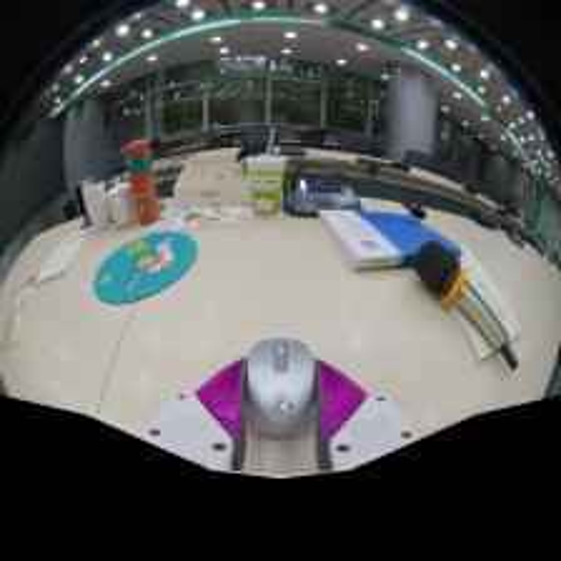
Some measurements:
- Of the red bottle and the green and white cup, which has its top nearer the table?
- The green and white cup.
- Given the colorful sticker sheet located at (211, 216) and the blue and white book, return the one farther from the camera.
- The colorful sticker sheet.
